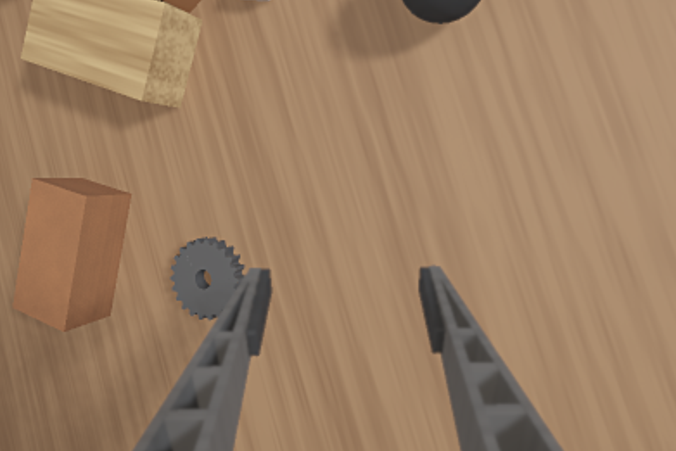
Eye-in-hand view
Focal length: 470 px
- does the tool need to go right to center on the block located at 111,38
Reply YES or NO.
- NO
- does the tool need to go right to center on the gear
Reply YES or NO.
- NO
- does the tool need to go right to center on the block located at 71,251
Reply YES or NO.
- NO
- does the tool need to go right to center on pixel 652,382
Reply YES or NO.
- YES
- How far is it, along the gripper's heading, from the fingertips to the block located at 111,38? Tell me briefly.
- About 141mm.
